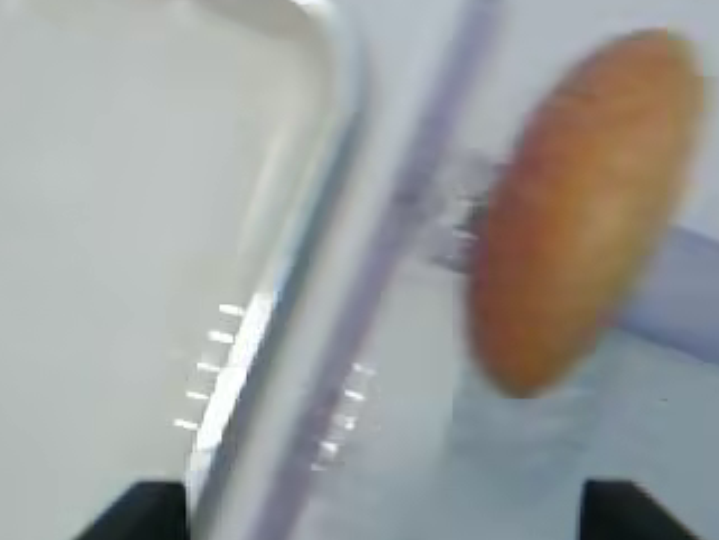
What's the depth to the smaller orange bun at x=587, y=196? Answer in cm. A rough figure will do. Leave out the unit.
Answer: 23
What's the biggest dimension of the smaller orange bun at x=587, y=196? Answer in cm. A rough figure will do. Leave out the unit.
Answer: 9
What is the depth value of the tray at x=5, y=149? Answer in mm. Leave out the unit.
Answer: 314
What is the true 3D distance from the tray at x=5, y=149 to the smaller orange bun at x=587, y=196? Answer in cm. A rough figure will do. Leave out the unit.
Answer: 18
